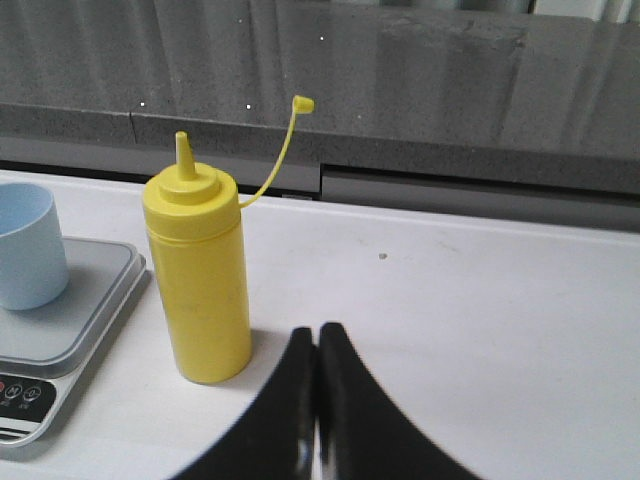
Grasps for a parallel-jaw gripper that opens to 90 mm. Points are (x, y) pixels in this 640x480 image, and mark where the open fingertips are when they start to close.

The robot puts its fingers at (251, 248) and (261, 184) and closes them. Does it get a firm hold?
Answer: No

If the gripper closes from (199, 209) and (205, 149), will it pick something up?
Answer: Yes

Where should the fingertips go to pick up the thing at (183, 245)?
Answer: [[121, 190], [250, 171]]

